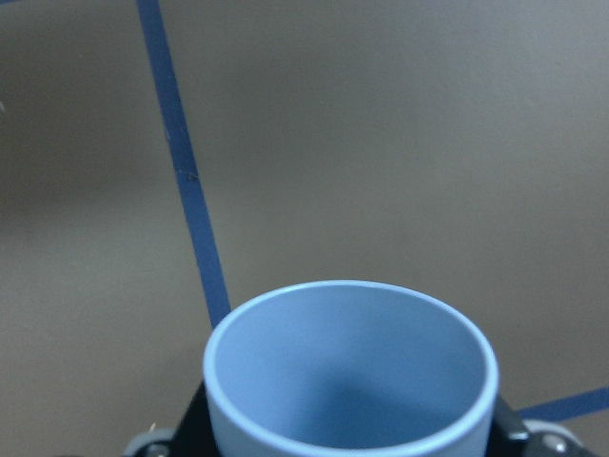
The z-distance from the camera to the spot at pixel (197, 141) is 20.4 centimetres.
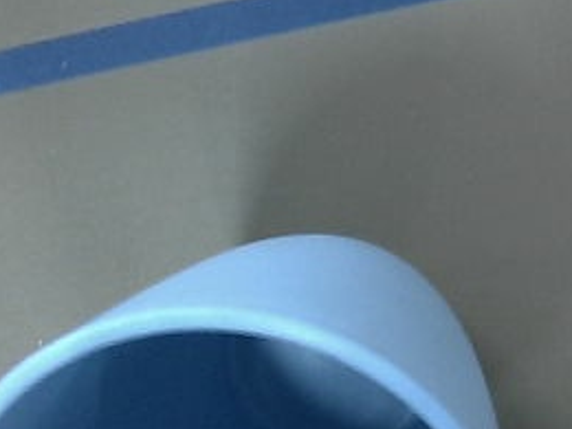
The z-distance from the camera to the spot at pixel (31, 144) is 26.0 centimetres.
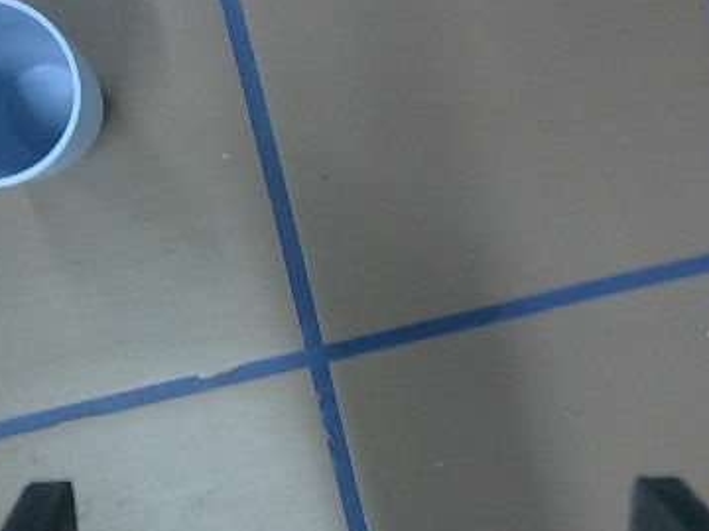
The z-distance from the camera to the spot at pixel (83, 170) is 47.7 centimetres.
